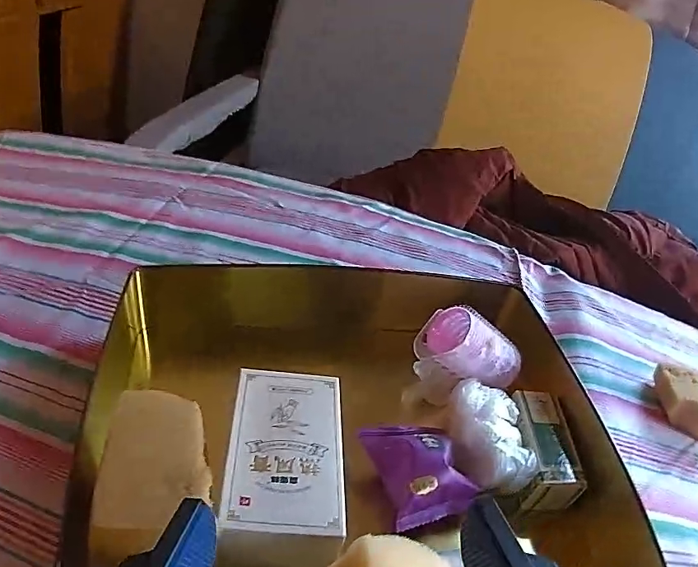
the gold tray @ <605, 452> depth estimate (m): 0.250
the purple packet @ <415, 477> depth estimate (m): 0.237
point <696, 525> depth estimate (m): 0.271
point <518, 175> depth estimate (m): 0.672
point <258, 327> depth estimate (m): 0.350
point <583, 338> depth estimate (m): 0.421
